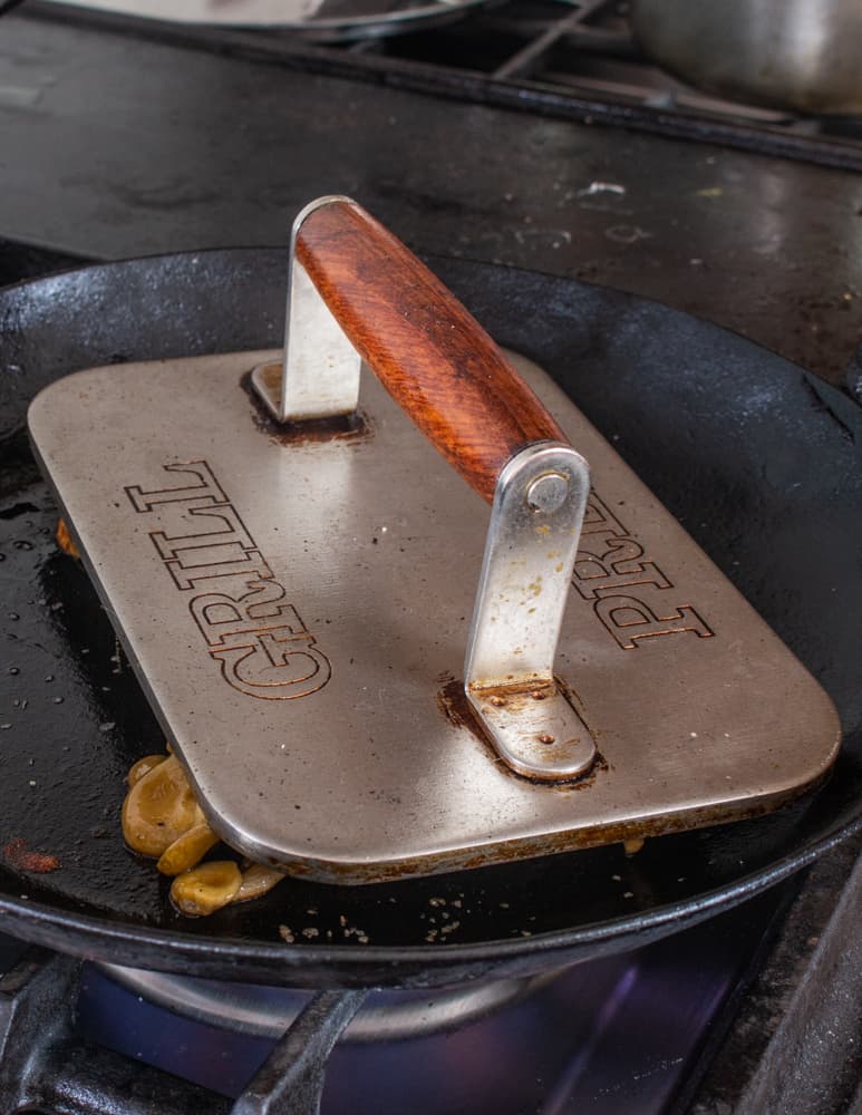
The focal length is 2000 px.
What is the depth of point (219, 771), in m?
0.49
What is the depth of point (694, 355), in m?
0.68
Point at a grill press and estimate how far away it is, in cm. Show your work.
Pixel: (386, 606)
Endpoints: (68, 377), (771, 806)
Size in pixels = sqrt((771 - 68)**2 + (806 - 377)**2) = 824 px
True size ~ 21.9 cm
Depth = focal length * true size / size in pixels = 2000 * 21.9 / 824 = 53.2 cm
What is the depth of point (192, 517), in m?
0.57
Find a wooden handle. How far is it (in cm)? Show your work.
Pixel: (423, 343)
Endpoints: (311, 212), (512, 453)
Size in pixels = sqrt((512 - 311)**2 + (453 - 212)**2) = 314 px
True size ~ 8.1 cm
Depth = focal length * true size / size in pixels = 2000 * 8.1 / 314 = 51.6 cm
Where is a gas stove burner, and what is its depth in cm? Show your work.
Pixel: (287, 1005)
Endpoints: (103, 971), (548, 981)
Size in pixels = sqrt((548 - 103)**2 + (981 - 971)**2) = 445 px
True size ~ 12.6 cm
Depth = focal length * true size / size in pixels = 2000 * 12.6 / 445 = 56.6 cm
